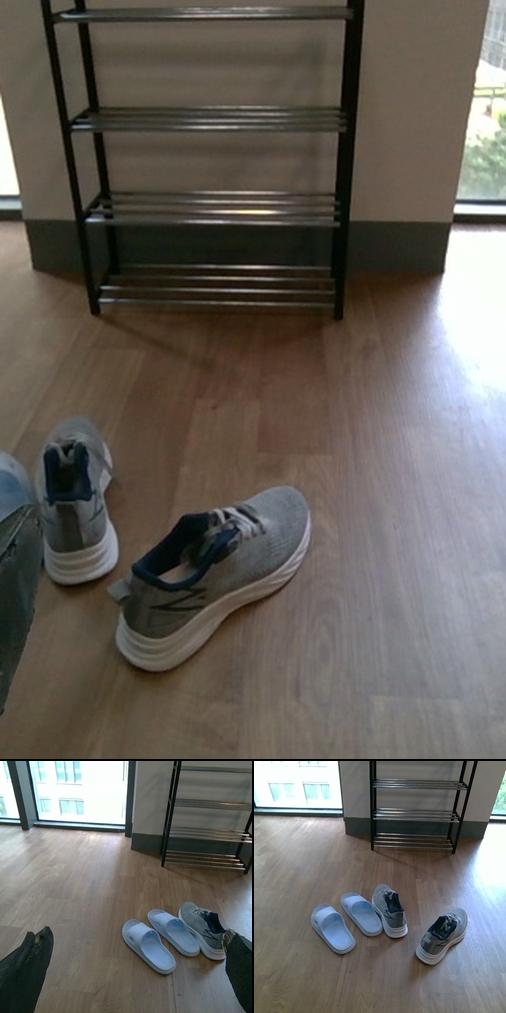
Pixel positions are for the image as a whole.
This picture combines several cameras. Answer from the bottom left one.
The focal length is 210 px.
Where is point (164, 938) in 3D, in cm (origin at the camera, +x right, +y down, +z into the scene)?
(13.9, 18.5, 75.1)

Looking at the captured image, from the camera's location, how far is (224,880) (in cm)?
111.2

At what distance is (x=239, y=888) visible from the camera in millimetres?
1045

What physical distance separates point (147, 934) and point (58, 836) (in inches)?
48.75

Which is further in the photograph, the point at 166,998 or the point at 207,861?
the point at 207,861

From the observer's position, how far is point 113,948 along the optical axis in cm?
71.1

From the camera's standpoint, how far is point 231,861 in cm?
131.1

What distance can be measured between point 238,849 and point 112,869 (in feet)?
2.68

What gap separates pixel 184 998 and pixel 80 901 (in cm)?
55.2

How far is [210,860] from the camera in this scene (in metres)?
1.32

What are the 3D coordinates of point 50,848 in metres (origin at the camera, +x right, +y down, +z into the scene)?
(-0.522, -0.265, 1.419)

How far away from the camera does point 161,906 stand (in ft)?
2.97

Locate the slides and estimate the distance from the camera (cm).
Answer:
(148, 945), 69.3 cm

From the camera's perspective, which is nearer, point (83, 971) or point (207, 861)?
point (83, 971)

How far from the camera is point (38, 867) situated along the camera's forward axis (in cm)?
118.4

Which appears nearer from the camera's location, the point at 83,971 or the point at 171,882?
the point at 83,971

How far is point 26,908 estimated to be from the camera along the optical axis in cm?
86.7

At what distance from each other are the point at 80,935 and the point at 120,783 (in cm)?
149.6
